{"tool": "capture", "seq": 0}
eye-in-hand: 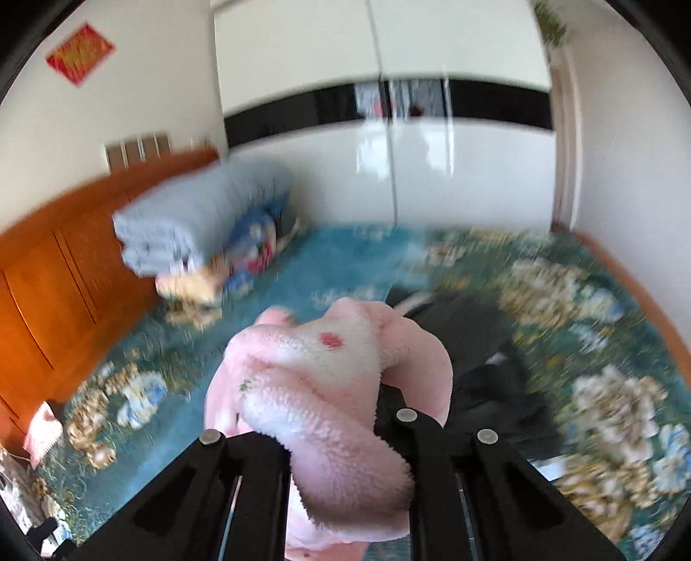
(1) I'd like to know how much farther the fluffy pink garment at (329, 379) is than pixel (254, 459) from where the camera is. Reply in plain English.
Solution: I'd say 2.1 cm.
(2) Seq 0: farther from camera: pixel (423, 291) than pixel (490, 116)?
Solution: No.
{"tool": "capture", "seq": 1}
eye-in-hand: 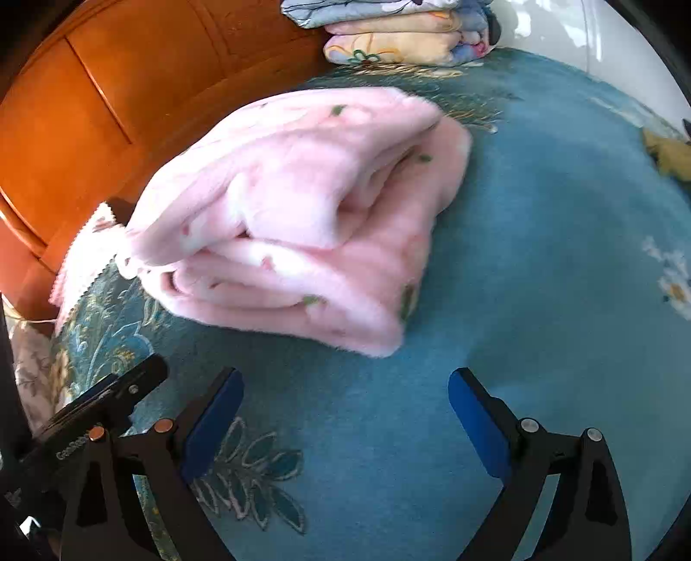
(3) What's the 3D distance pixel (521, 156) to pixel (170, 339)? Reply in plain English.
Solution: Just about 38.8 cm.
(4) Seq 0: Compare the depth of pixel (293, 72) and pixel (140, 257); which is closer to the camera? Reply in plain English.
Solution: Pixel (140, 257) is nearer the lens.
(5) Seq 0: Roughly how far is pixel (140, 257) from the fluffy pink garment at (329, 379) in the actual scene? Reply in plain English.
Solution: Just about 102.0 cm.
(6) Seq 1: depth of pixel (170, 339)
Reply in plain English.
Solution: Roughly 20.0 cm from the viewpoint.
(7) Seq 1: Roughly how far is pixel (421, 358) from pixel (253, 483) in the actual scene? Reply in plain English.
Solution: Roughly 12.3 cm in a straight line.
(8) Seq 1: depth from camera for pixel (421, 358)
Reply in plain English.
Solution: Maybe 13.8 cm.
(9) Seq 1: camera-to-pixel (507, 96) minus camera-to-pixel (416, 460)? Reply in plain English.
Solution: 17.6 cm behind.
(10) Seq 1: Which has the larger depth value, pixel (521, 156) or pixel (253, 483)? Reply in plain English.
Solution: My answer is pixel (521, 156).
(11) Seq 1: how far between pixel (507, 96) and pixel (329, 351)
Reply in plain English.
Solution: Best guess: 48.6 cm.
